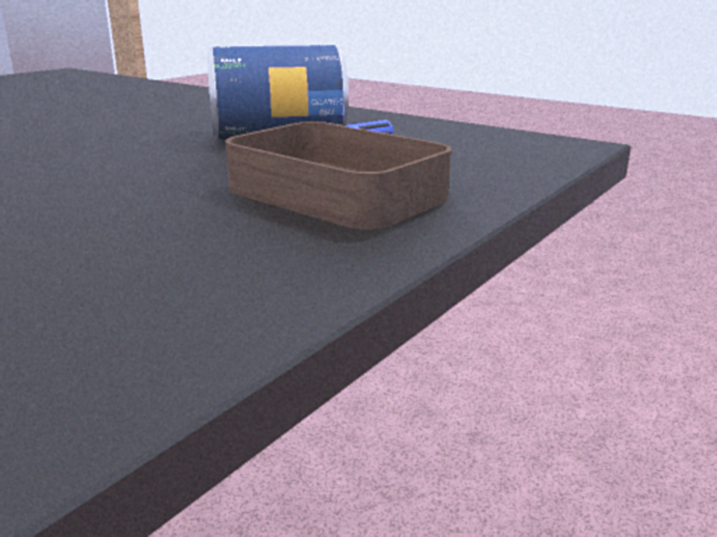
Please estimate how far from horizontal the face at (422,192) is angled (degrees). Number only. 90
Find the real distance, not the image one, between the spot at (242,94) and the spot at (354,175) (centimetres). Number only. 20.7
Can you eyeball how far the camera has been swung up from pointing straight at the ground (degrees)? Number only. 66
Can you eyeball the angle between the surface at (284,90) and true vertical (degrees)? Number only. 11
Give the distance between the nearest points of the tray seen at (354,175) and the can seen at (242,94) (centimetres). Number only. 6.4
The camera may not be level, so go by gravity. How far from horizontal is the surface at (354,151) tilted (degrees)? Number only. 90
